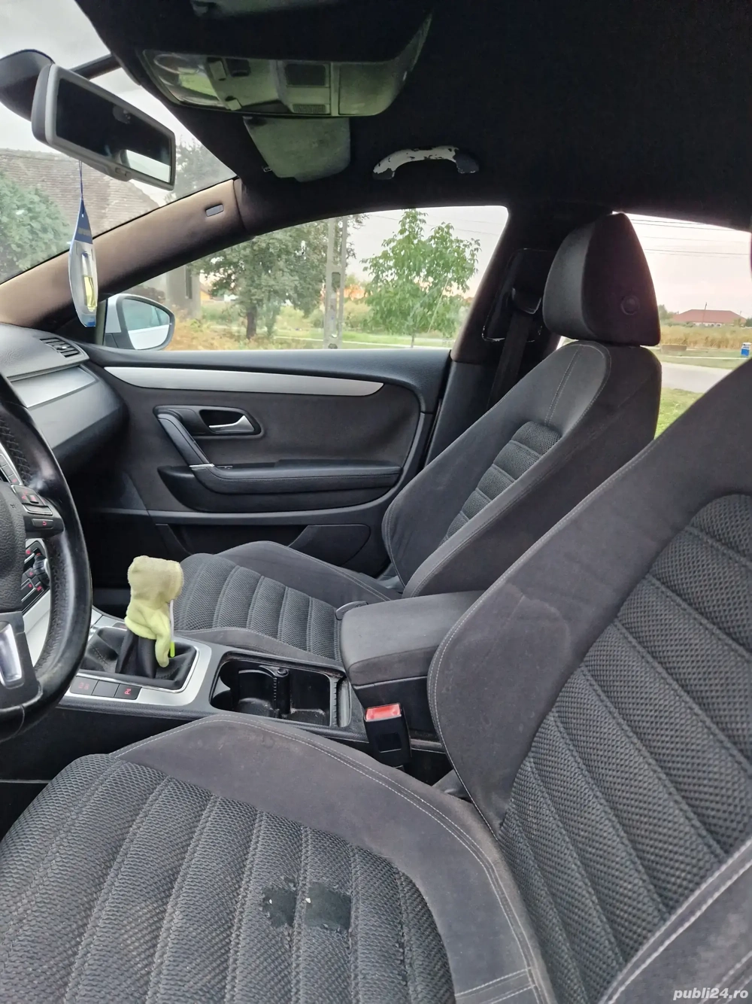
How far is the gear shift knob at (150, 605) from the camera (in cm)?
98.3
